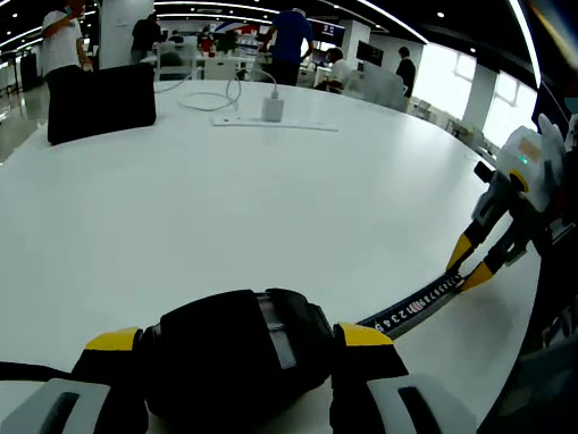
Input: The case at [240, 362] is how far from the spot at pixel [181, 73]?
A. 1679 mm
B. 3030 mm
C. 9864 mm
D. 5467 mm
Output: B.
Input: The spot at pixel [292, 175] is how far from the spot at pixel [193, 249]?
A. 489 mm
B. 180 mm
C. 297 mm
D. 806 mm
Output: B.
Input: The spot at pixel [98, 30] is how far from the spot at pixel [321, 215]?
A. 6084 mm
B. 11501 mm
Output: A.
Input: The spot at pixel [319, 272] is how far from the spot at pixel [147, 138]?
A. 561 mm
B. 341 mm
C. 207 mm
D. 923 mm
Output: B.
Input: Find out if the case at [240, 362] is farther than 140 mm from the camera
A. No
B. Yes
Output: A.
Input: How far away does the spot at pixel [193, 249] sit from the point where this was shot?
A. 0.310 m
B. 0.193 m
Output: B.
